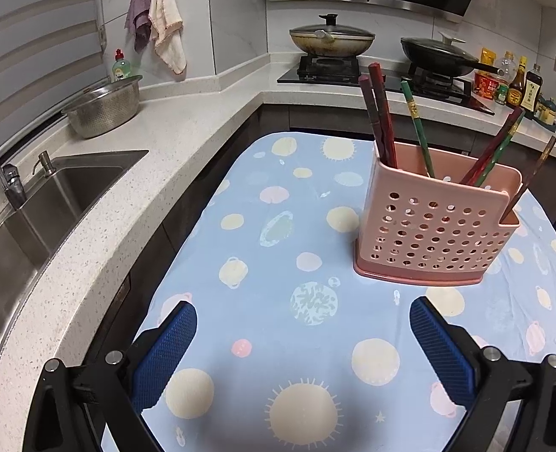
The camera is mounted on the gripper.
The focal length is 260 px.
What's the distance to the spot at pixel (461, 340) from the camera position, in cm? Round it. Estimated at 7 cm.
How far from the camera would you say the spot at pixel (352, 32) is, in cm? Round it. Roughly 70 cm from the viewpoint.
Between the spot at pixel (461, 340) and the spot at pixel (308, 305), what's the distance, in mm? The distance is about 210 mm.
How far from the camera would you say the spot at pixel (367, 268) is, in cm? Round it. Looks like 29 cm.
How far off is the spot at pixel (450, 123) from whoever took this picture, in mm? That's 600 mm.
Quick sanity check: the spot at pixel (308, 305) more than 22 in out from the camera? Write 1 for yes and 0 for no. 0
